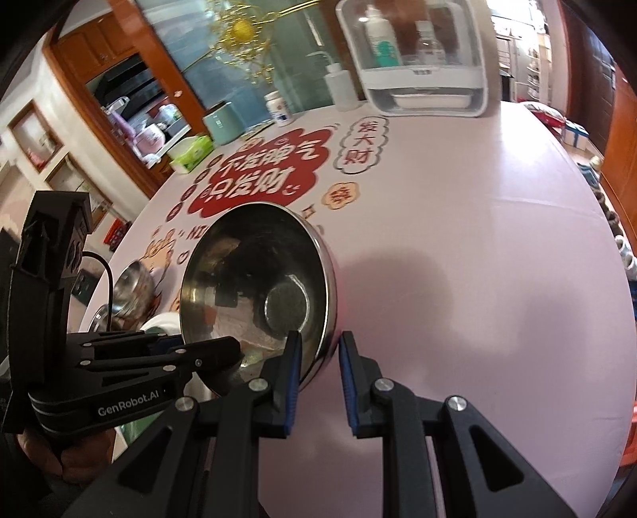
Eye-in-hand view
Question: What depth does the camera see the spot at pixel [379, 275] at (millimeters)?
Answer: 238 millimeters

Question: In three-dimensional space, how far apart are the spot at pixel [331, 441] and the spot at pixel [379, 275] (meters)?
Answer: 0.162 meters

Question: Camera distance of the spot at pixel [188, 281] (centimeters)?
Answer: 16.6 centimeters

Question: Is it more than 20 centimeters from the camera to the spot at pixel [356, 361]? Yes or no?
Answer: no

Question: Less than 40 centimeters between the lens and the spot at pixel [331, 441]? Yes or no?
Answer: yes

